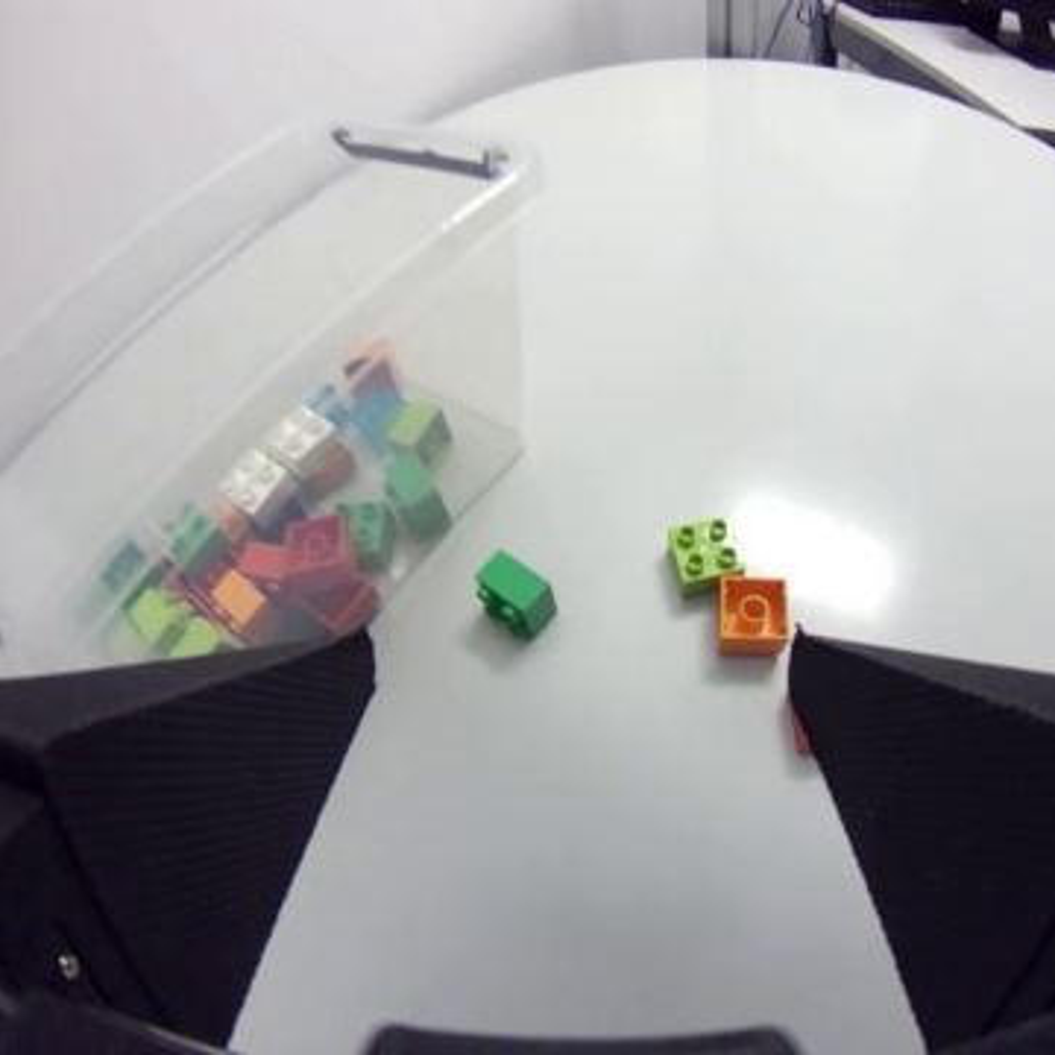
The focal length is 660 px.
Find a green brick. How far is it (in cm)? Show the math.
Position in the image: (520, 596)
Endpoints: (479, 568), (548, 622)
Size in pixels = sqrt((548 - 479)^2 + (622 - 568)^2) = 88 px
Real size ≈ 4.2 cm
Distance from the camera = focal length * real size / size in pixels = 660 * 4.2 / 88 = 31.5 cm
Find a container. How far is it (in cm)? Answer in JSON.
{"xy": [139, 350], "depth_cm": 29.2}
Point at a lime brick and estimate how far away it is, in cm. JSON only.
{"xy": [701, 549], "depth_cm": 31.8}
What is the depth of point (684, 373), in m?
0.414
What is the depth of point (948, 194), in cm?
53.7
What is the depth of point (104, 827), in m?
0.042
